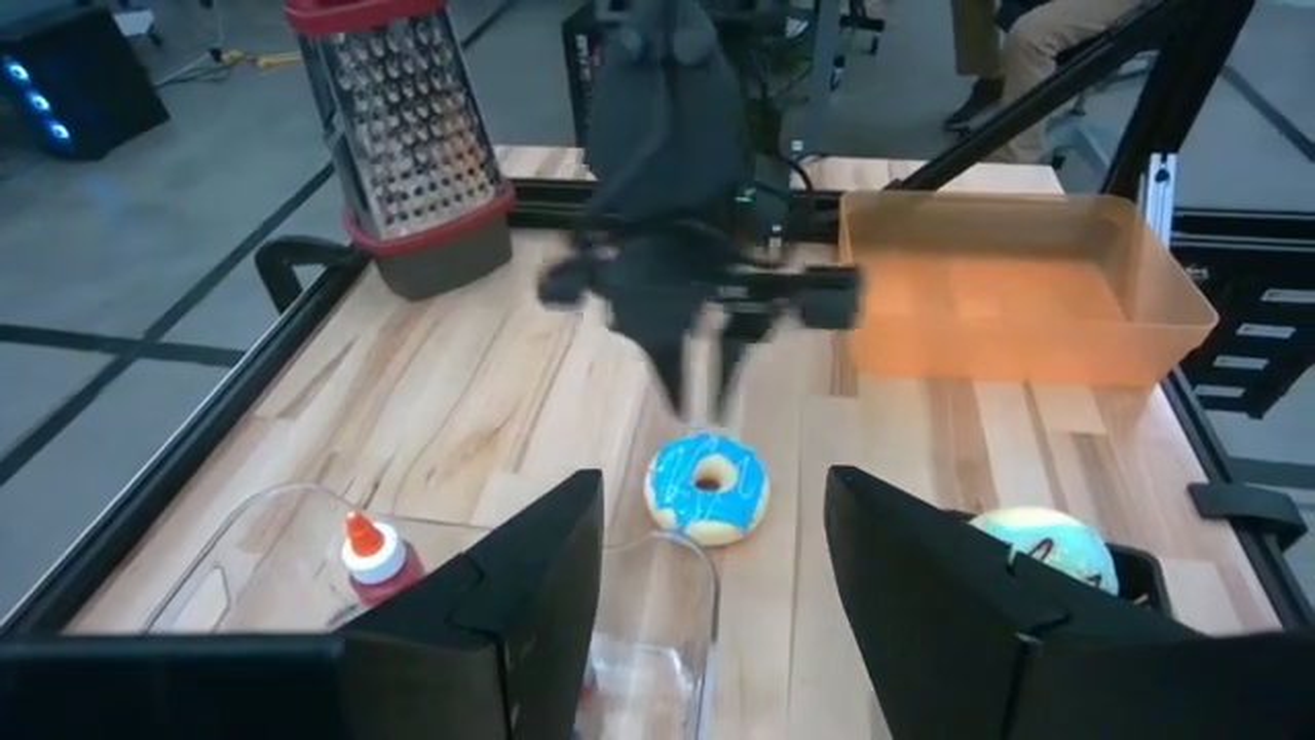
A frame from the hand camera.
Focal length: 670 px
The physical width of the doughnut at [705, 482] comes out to 81 millimetres.
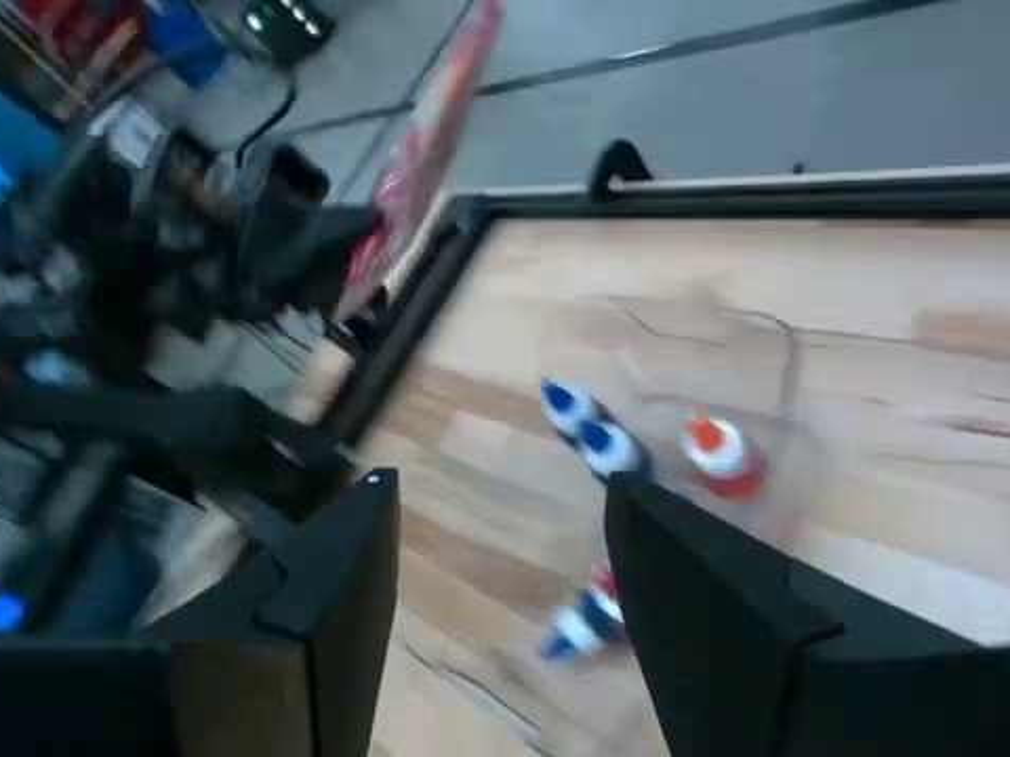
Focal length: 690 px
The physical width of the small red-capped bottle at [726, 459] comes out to 33 millimetres.
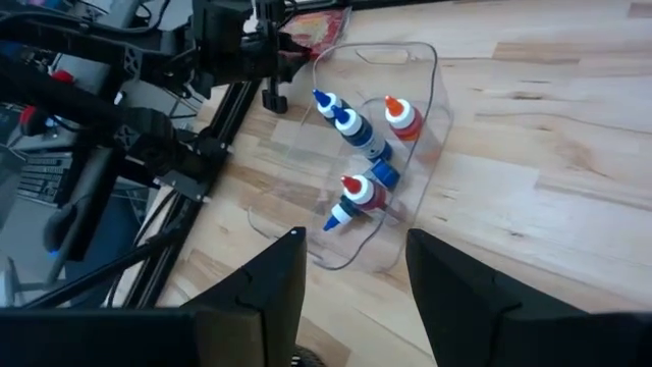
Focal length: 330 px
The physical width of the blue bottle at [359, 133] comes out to 31 millimetres.
